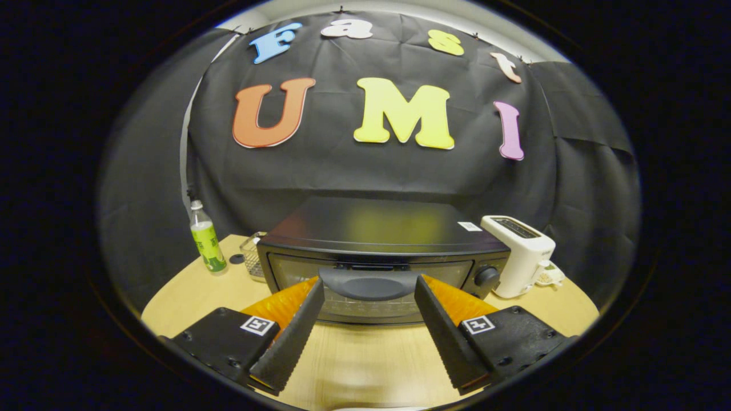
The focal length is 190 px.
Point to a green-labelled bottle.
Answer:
(207,240)

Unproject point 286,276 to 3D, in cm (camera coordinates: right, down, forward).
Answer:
(-10.6, 9.3, 20.9)

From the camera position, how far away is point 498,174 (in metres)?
0.588

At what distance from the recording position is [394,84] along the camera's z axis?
1.688 feet

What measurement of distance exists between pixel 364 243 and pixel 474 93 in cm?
81.0

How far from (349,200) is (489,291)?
1.054 ft

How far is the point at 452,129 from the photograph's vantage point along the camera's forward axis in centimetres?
55.0

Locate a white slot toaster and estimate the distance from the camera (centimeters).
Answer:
(521, 254), 26.2 centimeters

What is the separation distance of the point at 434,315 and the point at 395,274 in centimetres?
8.7

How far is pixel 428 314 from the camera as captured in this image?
0.104 meters

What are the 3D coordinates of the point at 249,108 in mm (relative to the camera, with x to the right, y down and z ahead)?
(-434, -436, 465)

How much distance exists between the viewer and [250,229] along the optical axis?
58.0 centimetres

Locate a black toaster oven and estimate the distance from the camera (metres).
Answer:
[377, 237], 0.222 metres

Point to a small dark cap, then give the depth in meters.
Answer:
[236, 258], 0.416 meters

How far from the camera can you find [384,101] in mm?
523

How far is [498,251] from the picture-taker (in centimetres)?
19.1

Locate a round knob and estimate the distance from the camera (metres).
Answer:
(486,276), 0.193 metres

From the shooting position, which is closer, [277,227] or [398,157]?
[277,227]

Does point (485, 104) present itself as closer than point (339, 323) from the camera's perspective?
No

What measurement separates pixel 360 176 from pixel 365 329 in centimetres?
46.3

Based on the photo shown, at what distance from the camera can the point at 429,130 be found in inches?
21.55

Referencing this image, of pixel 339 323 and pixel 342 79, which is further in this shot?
pixel 342 79
